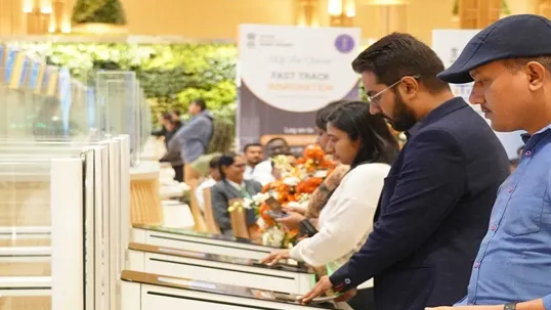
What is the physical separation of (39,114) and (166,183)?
9.51 metres

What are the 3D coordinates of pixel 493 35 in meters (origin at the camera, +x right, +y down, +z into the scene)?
(0.38, -0.21, 2.00)

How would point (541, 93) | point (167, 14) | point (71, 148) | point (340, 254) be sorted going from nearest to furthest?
point (541, 93), point (71, 148), point (340, 254), point (167, 14)

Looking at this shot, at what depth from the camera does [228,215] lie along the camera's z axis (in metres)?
8.89

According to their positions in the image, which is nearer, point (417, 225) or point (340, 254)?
point (417, 225)

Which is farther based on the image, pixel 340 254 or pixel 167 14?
pixel 167 14

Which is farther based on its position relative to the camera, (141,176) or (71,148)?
(141,176)

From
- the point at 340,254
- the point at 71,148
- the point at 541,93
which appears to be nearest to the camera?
the point at 541,93

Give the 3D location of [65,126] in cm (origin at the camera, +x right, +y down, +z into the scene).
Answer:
(-192, -26, 1071)

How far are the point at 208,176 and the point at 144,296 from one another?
936cm

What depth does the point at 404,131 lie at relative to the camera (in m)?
3.26

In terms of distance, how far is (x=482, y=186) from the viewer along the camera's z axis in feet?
9.72

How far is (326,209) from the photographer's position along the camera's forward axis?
373 cm

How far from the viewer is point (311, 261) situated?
3686 millimetres

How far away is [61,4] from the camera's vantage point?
31546 mm

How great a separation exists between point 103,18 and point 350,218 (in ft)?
51.8

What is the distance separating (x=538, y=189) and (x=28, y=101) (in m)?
8.98

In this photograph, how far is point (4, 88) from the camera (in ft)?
41.1

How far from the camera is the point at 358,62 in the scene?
318 cm

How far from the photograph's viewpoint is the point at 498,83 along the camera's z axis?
80.4 inches

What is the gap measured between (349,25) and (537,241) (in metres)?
26.4

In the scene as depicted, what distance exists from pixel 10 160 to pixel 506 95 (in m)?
1.10

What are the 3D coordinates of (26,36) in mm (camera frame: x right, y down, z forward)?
(-5261, -2506, 24824)
